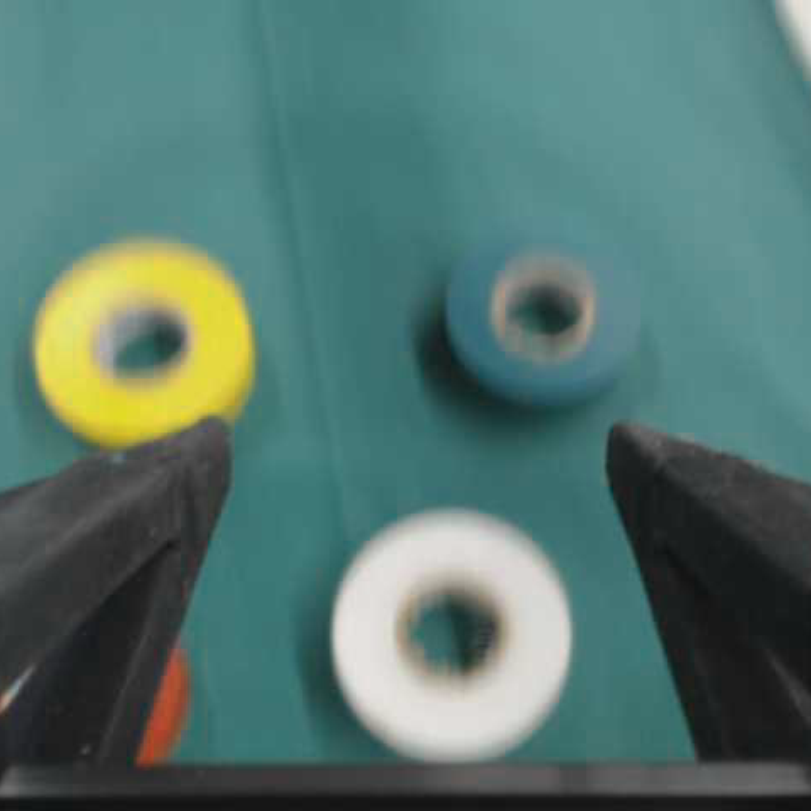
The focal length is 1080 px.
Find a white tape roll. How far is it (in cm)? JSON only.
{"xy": [429, 713], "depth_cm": 33.7}
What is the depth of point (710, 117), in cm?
45.6
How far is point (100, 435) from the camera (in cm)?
37.6
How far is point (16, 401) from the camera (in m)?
0.395
